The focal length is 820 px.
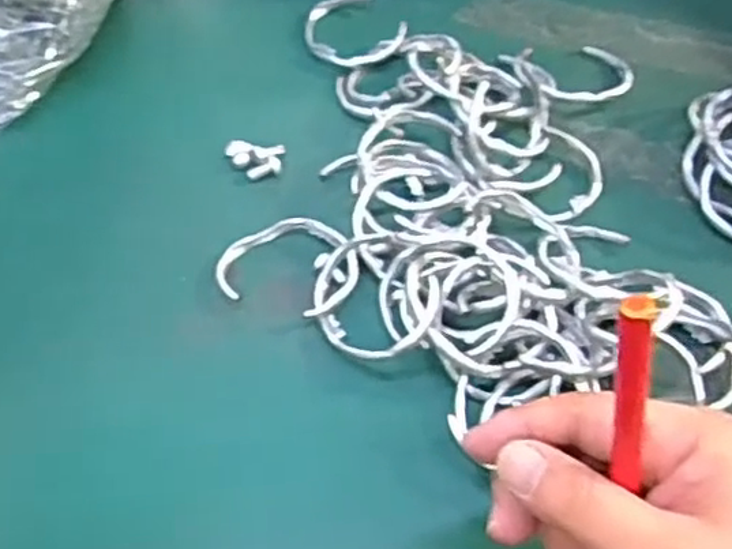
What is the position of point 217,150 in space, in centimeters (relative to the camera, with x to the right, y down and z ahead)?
(-8.3, -6.9, 45.1)

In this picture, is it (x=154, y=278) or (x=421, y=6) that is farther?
(x=421, y=6)

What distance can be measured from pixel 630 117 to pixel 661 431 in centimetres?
25.4

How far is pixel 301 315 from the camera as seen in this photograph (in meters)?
0.388

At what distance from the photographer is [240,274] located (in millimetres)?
400

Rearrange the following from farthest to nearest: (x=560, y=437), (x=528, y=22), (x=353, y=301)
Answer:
(x=528, y=22) > (x=353, y=301) > (x=560, y=437)

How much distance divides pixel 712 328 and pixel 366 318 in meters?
0.156

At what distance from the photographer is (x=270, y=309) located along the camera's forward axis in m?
0.390

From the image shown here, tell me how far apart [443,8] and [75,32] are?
0.226 m

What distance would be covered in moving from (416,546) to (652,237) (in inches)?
7.88

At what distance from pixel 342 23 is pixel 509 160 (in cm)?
14.4

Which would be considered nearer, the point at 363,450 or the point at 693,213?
the point at 363,450

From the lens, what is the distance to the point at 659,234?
1.393 ft

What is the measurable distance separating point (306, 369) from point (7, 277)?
15.8 centimetres

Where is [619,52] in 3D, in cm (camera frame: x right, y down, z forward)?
(15.0, -13.3, 50.2)

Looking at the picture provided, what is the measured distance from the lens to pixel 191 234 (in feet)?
1.361

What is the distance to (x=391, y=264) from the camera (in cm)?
39.9

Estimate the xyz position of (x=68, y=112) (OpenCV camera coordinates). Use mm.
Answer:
(-173, -95, 465)

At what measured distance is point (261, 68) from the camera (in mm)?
494

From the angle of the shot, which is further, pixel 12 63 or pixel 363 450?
pixel 12 63

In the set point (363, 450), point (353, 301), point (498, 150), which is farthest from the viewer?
point (498, 150)

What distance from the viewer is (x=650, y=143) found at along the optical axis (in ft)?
1.519

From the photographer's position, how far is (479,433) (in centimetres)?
27.8
